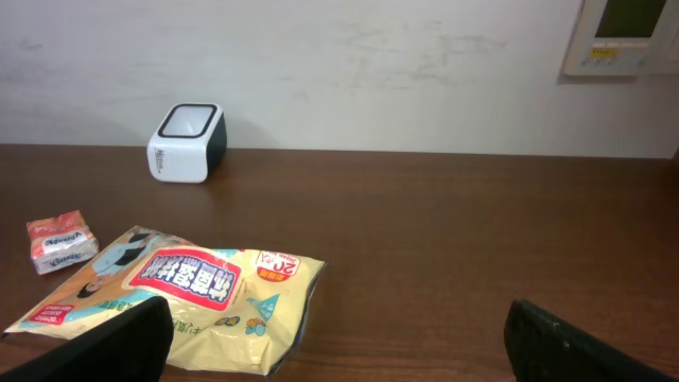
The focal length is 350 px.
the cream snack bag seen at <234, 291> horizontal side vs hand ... left
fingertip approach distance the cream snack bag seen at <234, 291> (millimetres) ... 154
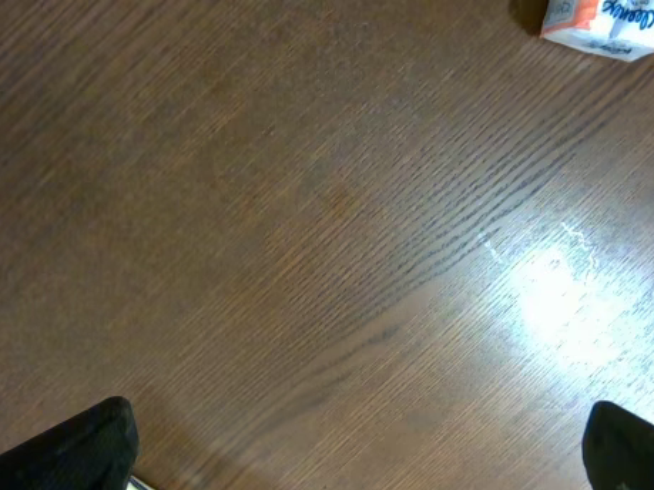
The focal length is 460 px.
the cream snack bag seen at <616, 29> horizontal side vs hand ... right
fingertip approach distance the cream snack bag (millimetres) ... 156
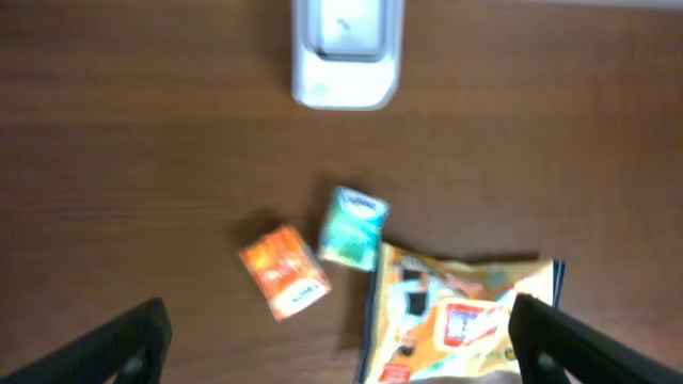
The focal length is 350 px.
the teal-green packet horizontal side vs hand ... right
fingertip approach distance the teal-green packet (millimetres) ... 220
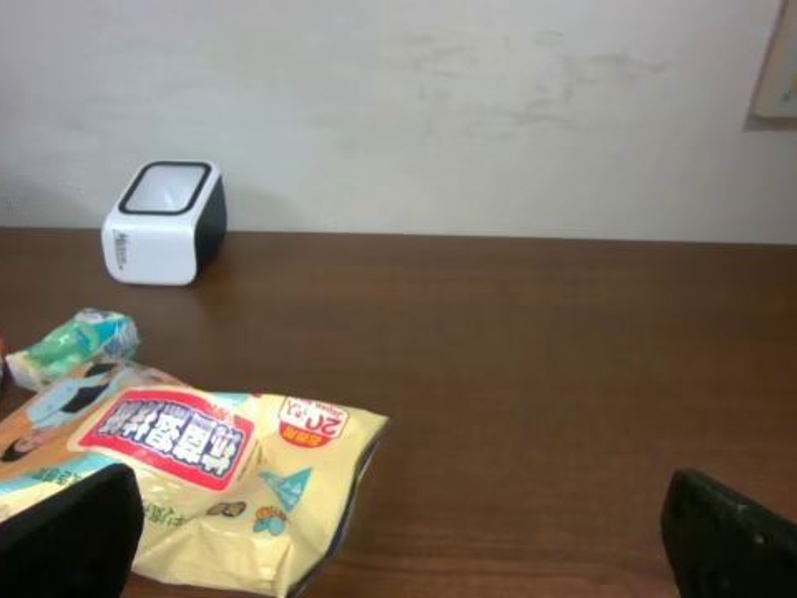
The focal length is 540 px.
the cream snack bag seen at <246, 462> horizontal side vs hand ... left
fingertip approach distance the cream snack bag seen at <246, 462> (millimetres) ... 150
